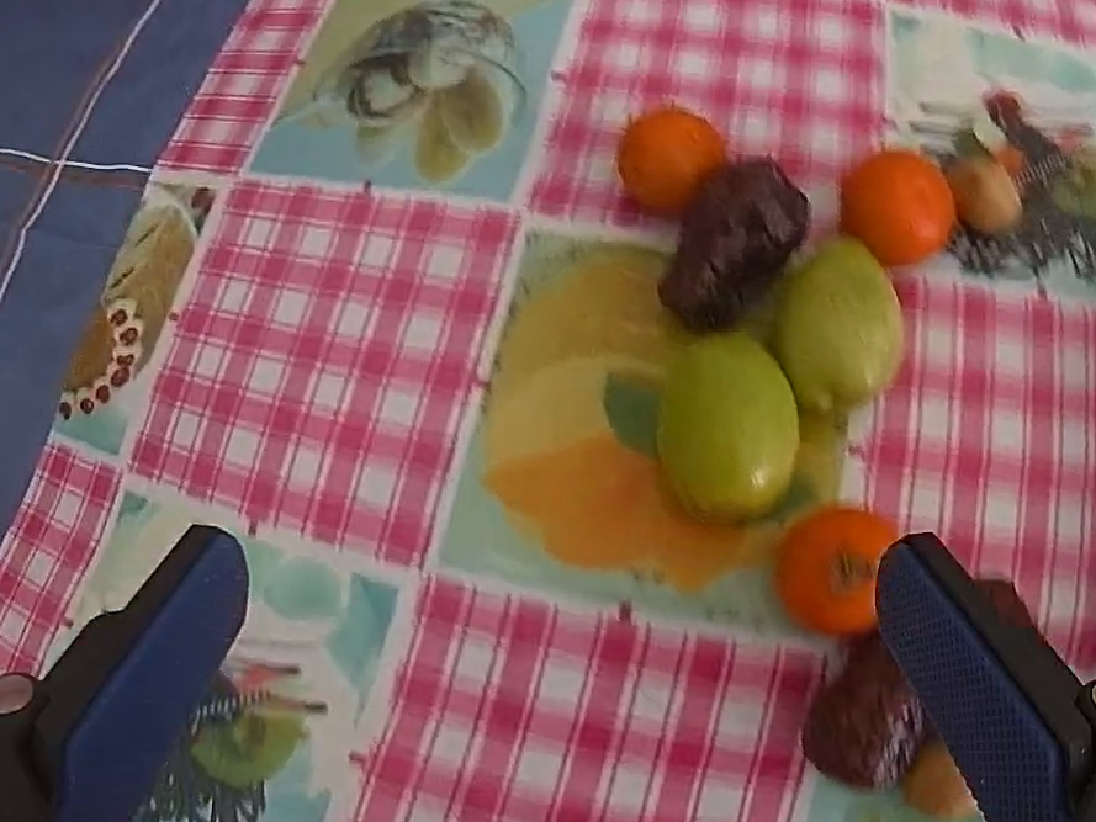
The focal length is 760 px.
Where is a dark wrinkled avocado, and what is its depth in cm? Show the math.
Position in the image: (744, 224)
Opposite edges: (673, 312), (783, 172)
Apparent size = √((783 - 673)² + (312 - 172)²) = 178 px
Actual size ≈ 5.3 cm
Distance from the camera = focal length · actual size / apparent size = 760 · 5.3 / 178 = 22.6 cm
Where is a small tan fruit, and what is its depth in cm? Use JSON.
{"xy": [984, 191], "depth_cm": 22.0}
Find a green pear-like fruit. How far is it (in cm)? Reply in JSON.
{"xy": [840, 324], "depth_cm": 19.6}
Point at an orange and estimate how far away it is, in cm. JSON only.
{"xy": [895, 202], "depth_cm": 21.3}
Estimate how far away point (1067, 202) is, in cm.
23.5
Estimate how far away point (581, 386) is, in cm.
23.4
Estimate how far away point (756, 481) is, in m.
0.188
